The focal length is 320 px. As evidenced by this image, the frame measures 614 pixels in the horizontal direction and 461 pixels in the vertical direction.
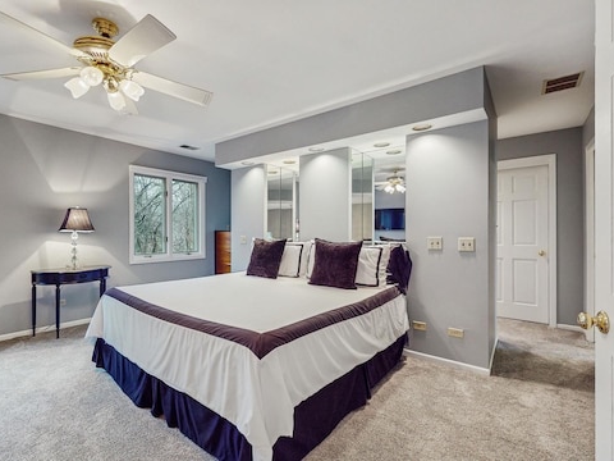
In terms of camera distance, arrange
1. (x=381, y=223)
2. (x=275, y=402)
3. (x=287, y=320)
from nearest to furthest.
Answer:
(x=275, y=402), (x=287, y=320), (x=381, y=223)

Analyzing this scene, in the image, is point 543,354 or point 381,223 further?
point 381,223

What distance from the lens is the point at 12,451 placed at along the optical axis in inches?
64.2

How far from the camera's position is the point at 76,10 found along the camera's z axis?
5.92 ft

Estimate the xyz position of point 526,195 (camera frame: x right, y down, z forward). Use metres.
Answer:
(2.89, -0.47, 4.71)

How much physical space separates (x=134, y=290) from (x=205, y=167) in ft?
11.8

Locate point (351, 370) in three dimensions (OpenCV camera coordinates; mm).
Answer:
(283, 949, 2252)

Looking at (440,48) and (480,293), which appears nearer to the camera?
(440,48)

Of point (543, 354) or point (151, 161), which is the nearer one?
point (543, 354)

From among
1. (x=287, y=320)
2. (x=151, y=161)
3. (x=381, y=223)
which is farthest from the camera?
(x=381, y=223)

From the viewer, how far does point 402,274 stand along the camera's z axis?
128 inches

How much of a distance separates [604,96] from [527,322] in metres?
4.47

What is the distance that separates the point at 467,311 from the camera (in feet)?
10.1

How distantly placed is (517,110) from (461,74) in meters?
1.35

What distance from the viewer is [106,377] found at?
8.40ft

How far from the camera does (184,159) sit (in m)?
5.42

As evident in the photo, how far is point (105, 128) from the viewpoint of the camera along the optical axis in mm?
3947

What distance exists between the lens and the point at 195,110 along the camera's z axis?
3488mm

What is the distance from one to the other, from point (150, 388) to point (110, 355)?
2.45 feet

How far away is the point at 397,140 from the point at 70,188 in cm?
405

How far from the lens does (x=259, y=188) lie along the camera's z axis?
4.65m

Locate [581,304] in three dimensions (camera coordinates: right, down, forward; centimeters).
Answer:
(328, 89, 435)

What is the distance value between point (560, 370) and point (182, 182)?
210 inches
